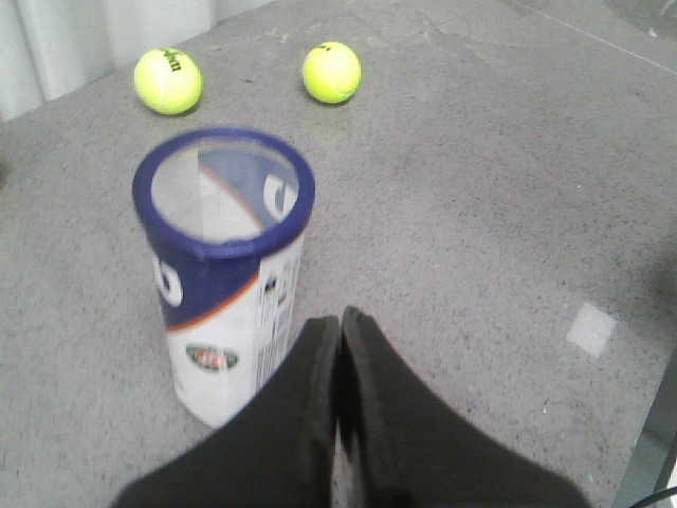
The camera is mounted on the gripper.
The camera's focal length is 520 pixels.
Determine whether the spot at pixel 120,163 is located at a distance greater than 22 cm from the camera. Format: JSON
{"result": true}
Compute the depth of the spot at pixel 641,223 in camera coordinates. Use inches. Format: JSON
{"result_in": 21.4}
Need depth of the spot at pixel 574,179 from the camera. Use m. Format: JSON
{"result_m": 0.576}
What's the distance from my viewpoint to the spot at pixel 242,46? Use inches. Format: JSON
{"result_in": 26.2}
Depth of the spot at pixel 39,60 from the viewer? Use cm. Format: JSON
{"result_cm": 52.3}
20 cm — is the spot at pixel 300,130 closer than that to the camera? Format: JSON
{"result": false}
